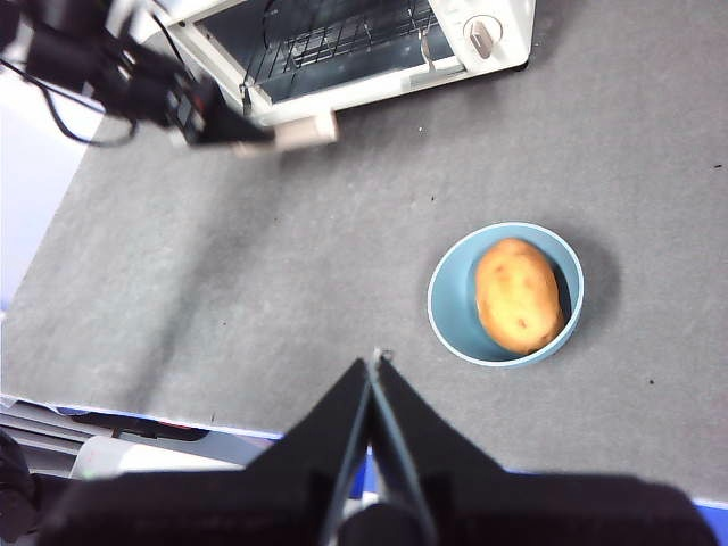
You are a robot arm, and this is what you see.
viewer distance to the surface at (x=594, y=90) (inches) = 20
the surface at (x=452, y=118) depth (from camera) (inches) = 22
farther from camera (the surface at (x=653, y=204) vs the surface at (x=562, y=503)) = surface at (x=653, y=204)
